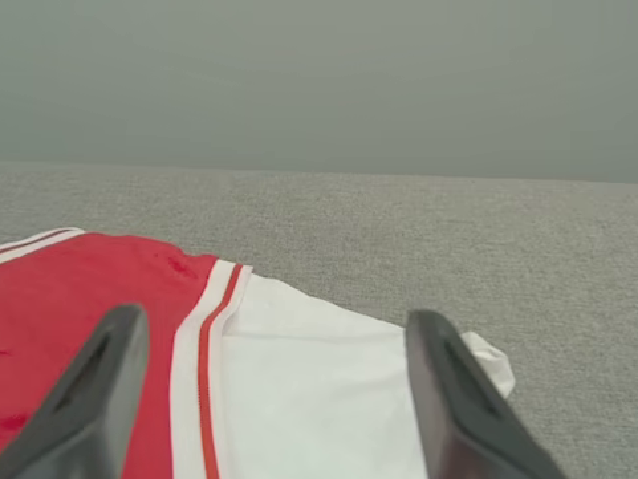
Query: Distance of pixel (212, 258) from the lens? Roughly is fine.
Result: 29 centimetres
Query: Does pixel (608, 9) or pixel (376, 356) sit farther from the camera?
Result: Pixel (608, 9)
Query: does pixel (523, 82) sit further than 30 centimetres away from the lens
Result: Yes
